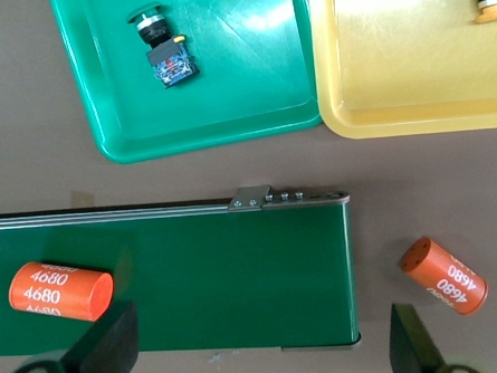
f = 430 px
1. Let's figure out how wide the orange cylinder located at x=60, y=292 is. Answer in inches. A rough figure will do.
Somewhere near 2 in.
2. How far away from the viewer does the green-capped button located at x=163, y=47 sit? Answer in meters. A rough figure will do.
0.42 m from the camera.
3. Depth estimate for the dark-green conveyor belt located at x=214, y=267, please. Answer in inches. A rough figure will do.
I'd say 17 in.
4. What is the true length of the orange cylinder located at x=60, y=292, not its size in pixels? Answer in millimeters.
Roughly 100 mm at its longest.
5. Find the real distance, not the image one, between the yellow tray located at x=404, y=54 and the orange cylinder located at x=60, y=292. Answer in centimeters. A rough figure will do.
41 cm or so.
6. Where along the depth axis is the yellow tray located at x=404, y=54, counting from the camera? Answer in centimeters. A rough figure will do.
42 cm, roughly.
